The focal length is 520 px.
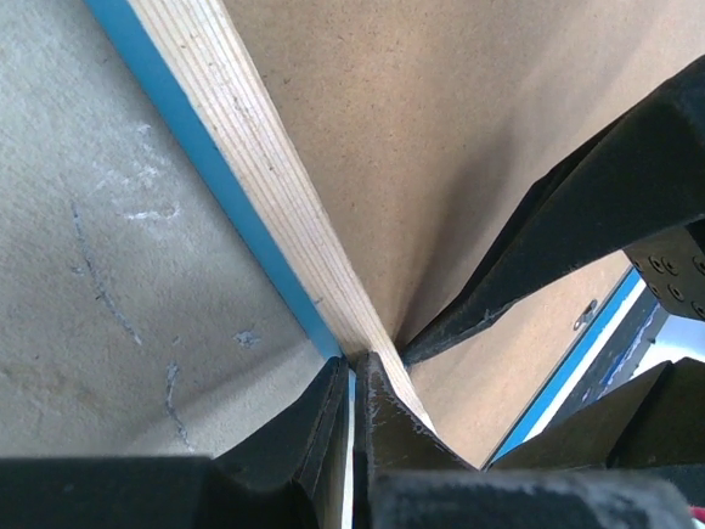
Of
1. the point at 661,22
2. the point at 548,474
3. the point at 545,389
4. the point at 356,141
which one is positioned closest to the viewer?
the point at 548,474

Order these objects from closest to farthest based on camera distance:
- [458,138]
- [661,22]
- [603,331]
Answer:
[458,138] < [661,22] < [603,331]

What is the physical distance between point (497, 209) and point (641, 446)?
95mm

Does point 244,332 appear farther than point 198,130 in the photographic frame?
Yes

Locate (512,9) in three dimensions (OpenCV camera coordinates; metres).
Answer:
(0.049, -0.078, 0.157)

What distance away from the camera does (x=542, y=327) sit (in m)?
0.26

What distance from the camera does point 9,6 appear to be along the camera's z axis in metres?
0.09

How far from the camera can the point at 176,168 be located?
0.11m

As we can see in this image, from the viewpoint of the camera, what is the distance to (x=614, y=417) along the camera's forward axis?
0.476 feet

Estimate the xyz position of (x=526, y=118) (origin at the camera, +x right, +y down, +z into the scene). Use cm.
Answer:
(6.2, -5.2, 18.3)

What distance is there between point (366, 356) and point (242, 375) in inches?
1.38

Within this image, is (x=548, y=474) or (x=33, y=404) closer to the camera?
(x=548, y=474)

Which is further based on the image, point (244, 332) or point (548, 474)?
point (244, 332)

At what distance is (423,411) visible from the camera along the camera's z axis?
0.628ft

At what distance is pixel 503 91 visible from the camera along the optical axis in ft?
0.55

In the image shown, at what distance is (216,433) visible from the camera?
147mm

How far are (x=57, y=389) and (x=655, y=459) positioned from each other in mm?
137

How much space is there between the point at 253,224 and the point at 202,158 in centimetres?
1.8

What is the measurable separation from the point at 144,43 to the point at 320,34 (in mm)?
39

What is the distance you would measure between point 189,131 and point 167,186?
16mm

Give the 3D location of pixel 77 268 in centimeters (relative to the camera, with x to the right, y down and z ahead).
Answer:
(-5.5, 0.1, 10.7)

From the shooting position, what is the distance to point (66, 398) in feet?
0.38

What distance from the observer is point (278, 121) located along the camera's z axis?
0.10 meters
